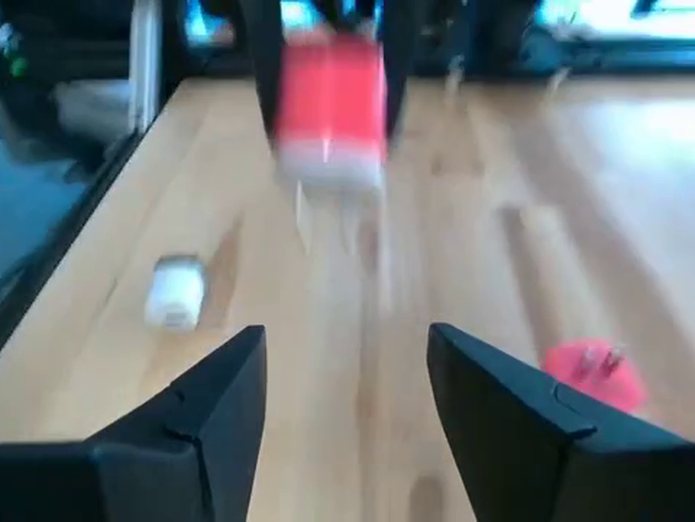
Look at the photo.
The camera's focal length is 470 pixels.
Say the depth of the point at (248, 242). I need it in inches. Answer in a sentence.
=> The depth is 13.3 inches.
Which is at less depth: the point at (597, 102) or the point at (511, 299)? Answer in a sentence.
=> That's the point at (511, 299).
The point at (19, 35) — depth, in inches? Tell me briefly.
=> 21.6 inches.
Can you estimate how far the point at (19, 35) is from the point at (133, 424), in inches? Tell me briefly.
=> ~27.2 inches
I need to know which of the point at (362, 183) and the point at (133, 424) is farther from the camera. Tell me briefly.
=> Probably the point at (362, 183).
